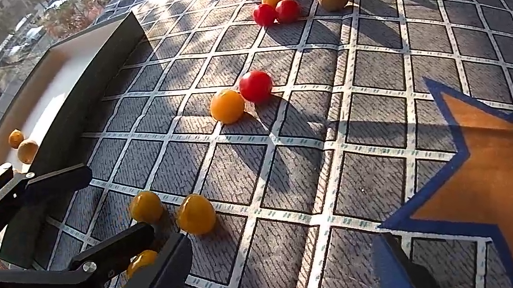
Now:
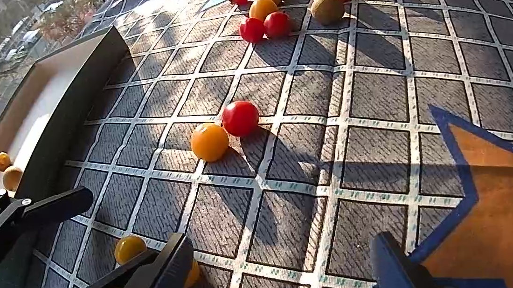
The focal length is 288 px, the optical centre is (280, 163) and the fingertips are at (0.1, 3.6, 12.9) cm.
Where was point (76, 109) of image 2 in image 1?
[94, 87]
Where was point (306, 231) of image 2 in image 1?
[315, 179]
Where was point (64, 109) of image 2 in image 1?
[82, 88]
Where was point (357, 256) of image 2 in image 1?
[361, 199]
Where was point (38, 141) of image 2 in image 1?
[56, 116]
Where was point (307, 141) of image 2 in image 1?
[315, 104]
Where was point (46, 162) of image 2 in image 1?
[63, 134]
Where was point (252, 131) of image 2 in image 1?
[266, 98]
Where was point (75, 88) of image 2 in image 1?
[93, 69]
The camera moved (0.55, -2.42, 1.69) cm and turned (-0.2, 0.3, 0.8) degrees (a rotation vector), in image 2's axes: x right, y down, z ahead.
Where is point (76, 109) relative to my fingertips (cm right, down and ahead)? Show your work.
In image 1: (94, 87)
Lens distortion: too large to triangulate
Depth ≈ 21.4 cm
Right of the camera ≈ -18.9 cm
Down from the camera ≈ -5.0 cm
Offset = (right, down, depth) − fingertips = (-18.9, -5.0, 21.4) − (0.1, 3.6, 12.9) = (-19.0, -8.6, 8.5) cm
Is that point where the fingertips would close? no
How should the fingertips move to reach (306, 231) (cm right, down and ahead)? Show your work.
In image 1: (315, 179)
Lens distortion: small
With the camera's turn undone = (315, 179) rotated by (0.2, -0.3, -0.8) degrees = (314, 178)
Parallax in y = 178 − 231 = -53 px
Pixels from centre = 178 − 163 = 15 px
Depth = (focal length × move down − pixels from centre × move ahead) ÷ parallax = (288 × (-2.42) − 15 × 1.69) ÷ (-53) = (-696.96 − 25.35) ÷ (-53) = -722.31 ÷ (-53) = 13.6 cm
Right of the camera = (x − centre x) × depth ÷ focal length = (306 − 280) × 13.6 ÷ 288 = 1.2 cm
Down from the camera = (y − centre y) × depth ÷ focal length = (231 − 163) × 13.6 ÷ 288 = 3.2 cm
Offset = (right, down, depth) − fingertips = (1.2, 3.2, 13.6) − (0.1, 3.6, 12.9) = (1.1, -0.4, 0.7) cm
Is that point where the fingertips would close? maybe
